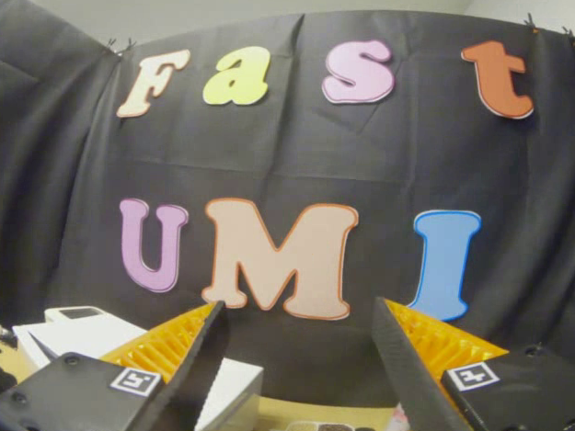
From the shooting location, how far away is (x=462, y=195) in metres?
0.572

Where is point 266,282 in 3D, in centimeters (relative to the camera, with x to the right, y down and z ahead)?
(-5.1, 18.4, 68.8)

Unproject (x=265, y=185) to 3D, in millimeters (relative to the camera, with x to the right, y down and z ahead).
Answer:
(-54, -82, 705)

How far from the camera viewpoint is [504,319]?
52.3 cm

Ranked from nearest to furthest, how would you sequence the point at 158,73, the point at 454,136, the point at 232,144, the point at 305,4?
the point at 454,136 → the point at 232,144 → the point at 158,73 → the point at 305,4

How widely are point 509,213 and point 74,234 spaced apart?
134.9 cm

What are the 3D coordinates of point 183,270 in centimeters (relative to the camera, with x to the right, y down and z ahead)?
(-28.0, 17.6, 75.3)

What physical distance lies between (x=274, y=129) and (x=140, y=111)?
526 mm

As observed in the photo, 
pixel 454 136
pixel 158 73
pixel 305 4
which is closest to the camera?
pixel 454 136

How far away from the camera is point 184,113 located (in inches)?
31.52

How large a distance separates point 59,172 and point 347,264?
41.69 inches

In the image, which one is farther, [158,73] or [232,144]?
[158,73]

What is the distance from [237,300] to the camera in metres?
0.706

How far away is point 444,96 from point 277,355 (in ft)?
2.735

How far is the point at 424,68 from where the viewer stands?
595 mm

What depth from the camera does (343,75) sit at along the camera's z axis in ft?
2.180

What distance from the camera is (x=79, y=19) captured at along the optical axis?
1544 mm

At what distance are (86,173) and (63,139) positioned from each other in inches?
7.78

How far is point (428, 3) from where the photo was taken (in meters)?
1.304

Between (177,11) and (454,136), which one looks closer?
(454,136)

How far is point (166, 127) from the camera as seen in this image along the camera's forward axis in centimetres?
81.3

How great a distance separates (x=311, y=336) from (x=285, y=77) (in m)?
0.758
